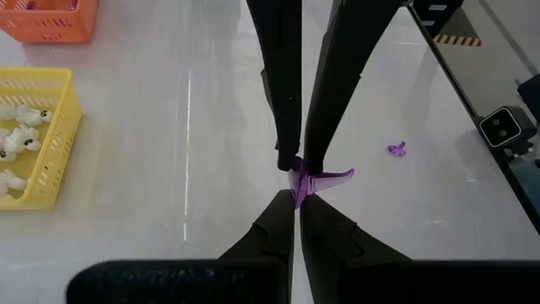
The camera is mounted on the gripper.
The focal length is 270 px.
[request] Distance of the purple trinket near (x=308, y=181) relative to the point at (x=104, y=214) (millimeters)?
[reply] 266
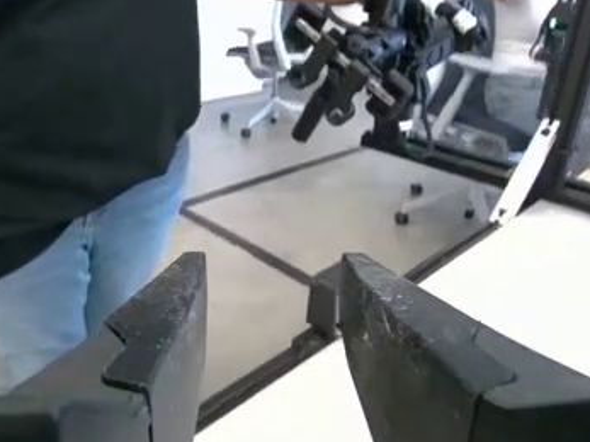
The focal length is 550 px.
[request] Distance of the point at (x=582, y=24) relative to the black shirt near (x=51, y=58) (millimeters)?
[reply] 610
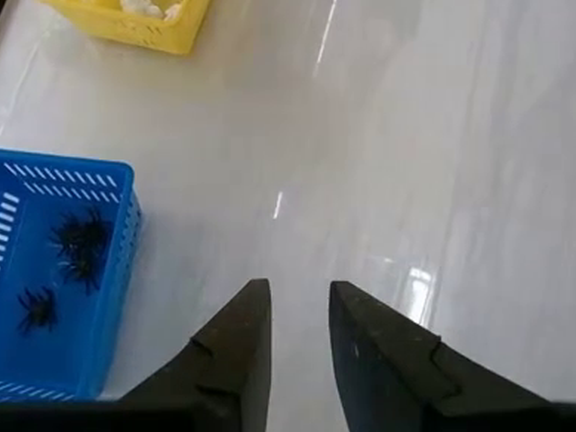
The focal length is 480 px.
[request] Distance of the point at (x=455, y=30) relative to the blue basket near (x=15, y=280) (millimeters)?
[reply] 359
